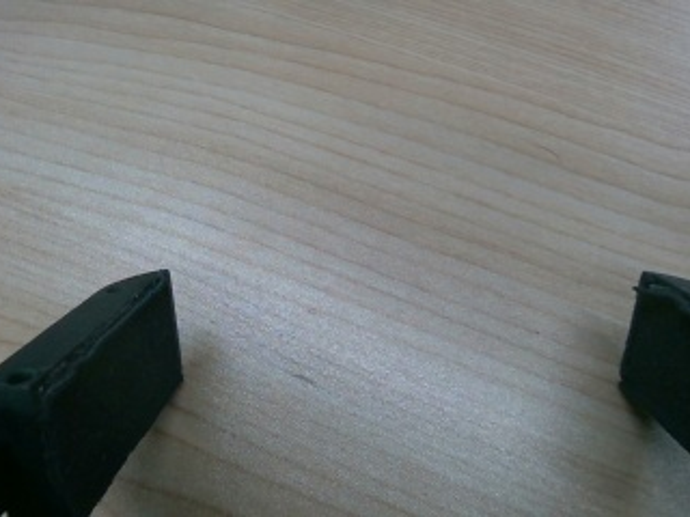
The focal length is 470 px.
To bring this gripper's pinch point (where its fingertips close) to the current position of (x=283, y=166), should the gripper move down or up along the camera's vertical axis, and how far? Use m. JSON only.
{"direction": "up", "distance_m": 0.030}

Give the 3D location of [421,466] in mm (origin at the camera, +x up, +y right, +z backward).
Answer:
(-39, 14, -88)

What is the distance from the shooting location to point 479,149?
0.12 metres

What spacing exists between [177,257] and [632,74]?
0.13m

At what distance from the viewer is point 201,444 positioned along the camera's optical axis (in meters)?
0.09

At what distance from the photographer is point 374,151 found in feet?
0.40

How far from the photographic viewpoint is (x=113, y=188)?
0.12 m

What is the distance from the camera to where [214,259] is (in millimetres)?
109

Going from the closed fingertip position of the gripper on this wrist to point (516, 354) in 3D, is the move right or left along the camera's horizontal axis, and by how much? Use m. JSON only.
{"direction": "right", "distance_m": 0.024}

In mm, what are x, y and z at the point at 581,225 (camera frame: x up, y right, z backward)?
(8, 56, -110)

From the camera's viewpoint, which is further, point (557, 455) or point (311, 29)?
point (311, 29)

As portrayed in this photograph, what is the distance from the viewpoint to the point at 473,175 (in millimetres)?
117

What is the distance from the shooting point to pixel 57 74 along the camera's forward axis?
13.8 cm

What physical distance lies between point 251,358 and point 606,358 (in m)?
0.07

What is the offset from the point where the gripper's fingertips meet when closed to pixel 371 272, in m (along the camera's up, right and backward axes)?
(0.003, -0.006, 0.006)

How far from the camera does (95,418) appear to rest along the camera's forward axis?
61 mm

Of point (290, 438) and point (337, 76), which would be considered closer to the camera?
point (290, 438)

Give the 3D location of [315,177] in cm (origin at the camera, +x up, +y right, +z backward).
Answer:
(2.0, -0.7, -11.8)

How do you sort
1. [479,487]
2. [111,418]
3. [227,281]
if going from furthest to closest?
[227,281]
[479,487]
[111,418]

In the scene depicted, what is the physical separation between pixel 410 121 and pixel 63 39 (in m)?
0.11

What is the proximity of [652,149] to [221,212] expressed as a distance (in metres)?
0.11

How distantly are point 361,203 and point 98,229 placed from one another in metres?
0.06

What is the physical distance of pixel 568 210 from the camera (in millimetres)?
111

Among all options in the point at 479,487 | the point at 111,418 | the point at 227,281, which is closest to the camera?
the point at 111,418

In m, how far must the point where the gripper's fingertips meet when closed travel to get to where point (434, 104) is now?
0.05

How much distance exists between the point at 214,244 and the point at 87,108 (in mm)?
60

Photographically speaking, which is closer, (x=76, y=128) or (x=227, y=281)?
(x=227, y=281)
